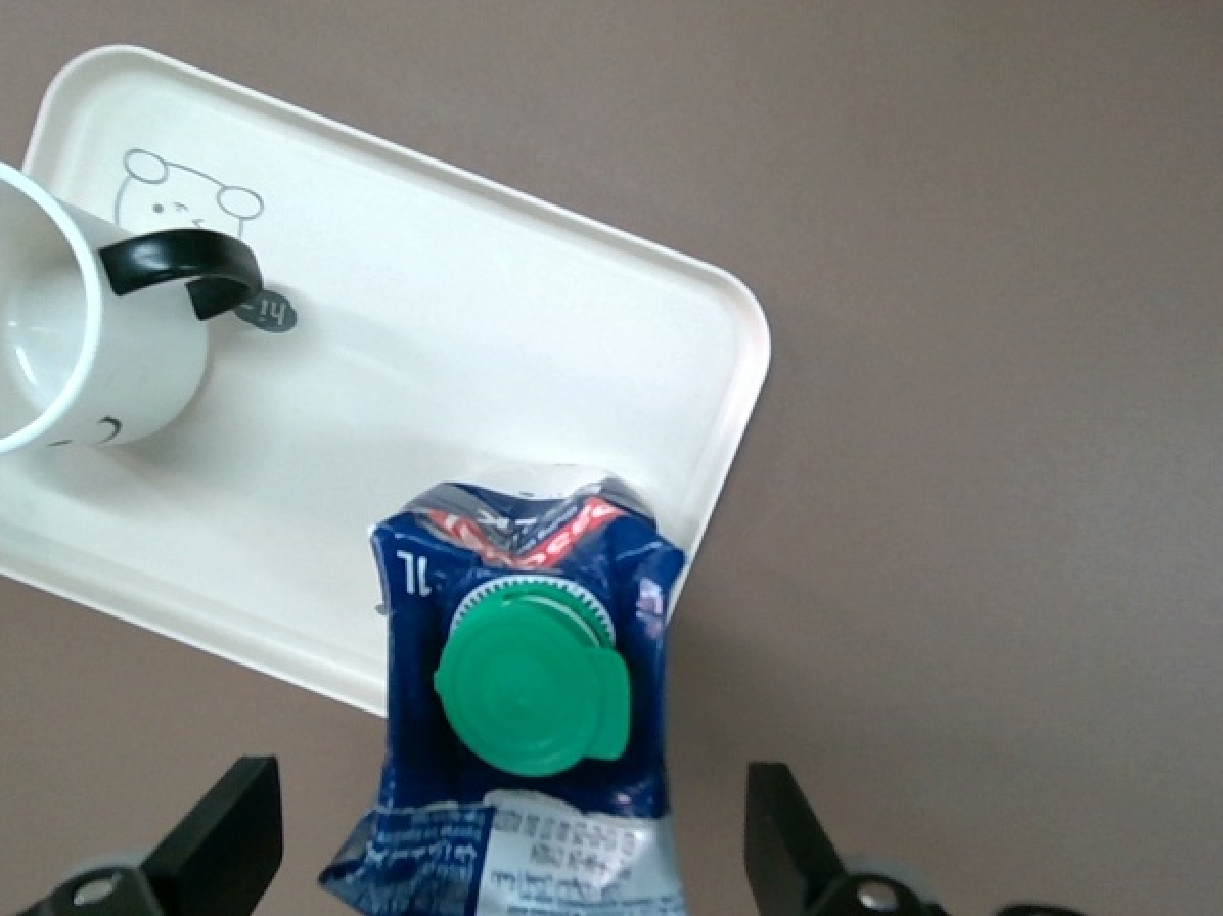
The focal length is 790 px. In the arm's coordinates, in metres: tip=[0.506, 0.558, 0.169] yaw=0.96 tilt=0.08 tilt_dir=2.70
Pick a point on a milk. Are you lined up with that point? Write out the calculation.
Milk: pixel (528, 685)
Going straight down, the gripper lands at: (521, 781)
Offset right in the picture ≈ 0.004 m
Offset up in the picture ≈ 0.029 m
Picture right, in the arm's axes = (cos(yaw), sin(yaw)) = (cos(0.96), sin(0.96)) = (0.574, 0.819)
Picture up, in the arm's axes = (-sin(yaw), cos(yaw)) = (-0.819, 0.574)
Move = offset right * picture right + offset up * picture up = 0.004 * (0.574, 0.819) + 0.029 * (-0.819, 0.574) = (-0.021, 0.020) m
New position = tip + move = (0.506, 0.558) + (-0.021, 0.020) = (0.485, 0.578) m
Distance to move = sqrt((-0.021)^2 + 0.020^2) = 0.029 m
Lined up (within 0.02 m)? 0.029 >= 0.02, so no
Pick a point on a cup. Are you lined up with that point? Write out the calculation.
Cup: pixel (17, 307)
Going straight down, the gripper lands at: (521, 781)
Offset right in the picture ≈ -0.218 m
Offset up in the picture ≈ 0.133 m
Picture right, in the arm's axes = (cos(yaw), sin(yaw)) = (cos(0.96), sin(0.96)) = (0.574, 0.819)
Picture up, in the arm's axes = (-sin(yaw), cos(yaw)) = (-0.819, 0.574)
Move = offset right * picture right + offset up * picture up = -0.218 * (0.574, 0.819) + 0.133 * (-0.819, 0.574) = (-0.234, -0.102) m
New position = tip + move = (0.506, 0.558) + (-0.234, -0.102) = (0.272, 0.456) m
Distance to move = sqrt((-0.234)^2 + (-0.102)^2) = 0.255 m
Lined up (within 0.02 m)? 0.255 >= 0.02, so no
